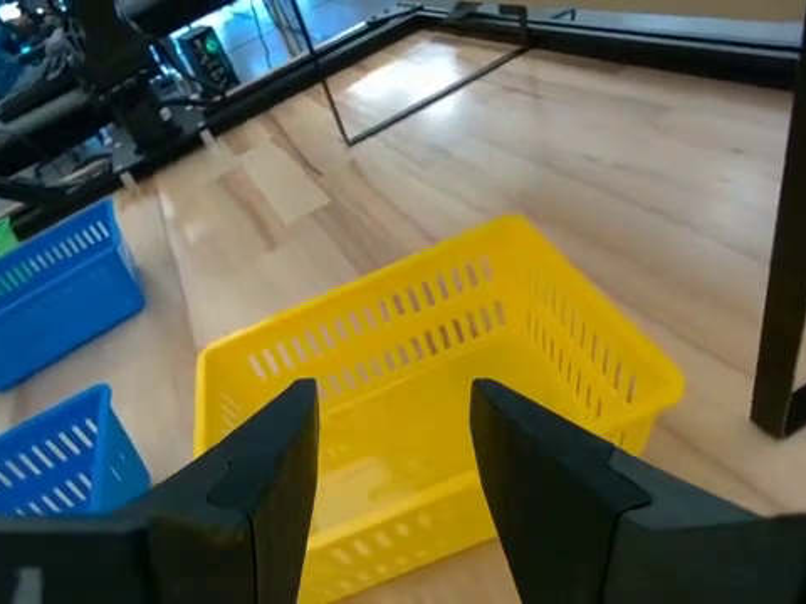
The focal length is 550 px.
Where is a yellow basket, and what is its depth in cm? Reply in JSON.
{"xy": [482, 309], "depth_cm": 25.2}
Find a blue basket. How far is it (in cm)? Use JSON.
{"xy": [57, 291], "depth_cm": 37.2}
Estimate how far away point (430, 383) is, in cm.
25.6
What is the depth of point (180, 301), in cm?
40.1
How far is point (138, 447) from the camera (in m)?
0.298
